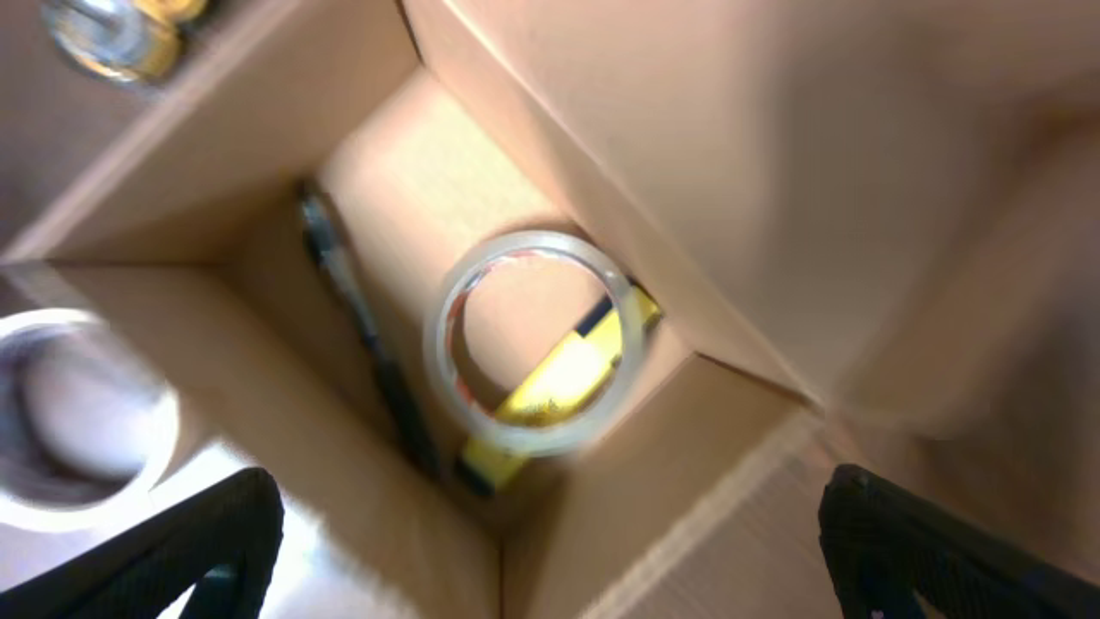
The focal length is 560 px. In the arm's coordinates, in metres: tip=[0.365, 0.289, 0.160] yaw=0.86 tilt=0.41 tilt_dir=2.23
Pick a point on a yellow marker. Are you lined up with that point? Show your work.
Yellow marker: pixel (568, 379)
Spot straight below the gripper: (516, 374)
Error right in the picture ≈ 0.023 m
Error up in the picture ≈ 0.000 m
Picture right, in the arm's axes = (cos(yaw), sin(yaw)) = (cos(0.86), sin(0.86)) = (0.652, 0.758)
Picture up, in the arm's axes = (-sin(yaw), cos(yaw)) = (-0.758, 0.652)
Move = error right · picture right + error up · picture up = 0.023 · (0.652, 0.758) + 0.000 · (-0.758, 0.652) = (0.015, 0.017) m
Goal = tip + move = (0.365, 0.289) + (0.015, 0.017) = (0.380, 0.306) m
Length of the move = √(0.015² + 0.017²) = 0.023 m
Lined up (within 0.02 m)? 0.023 ≥ 0.02, so no
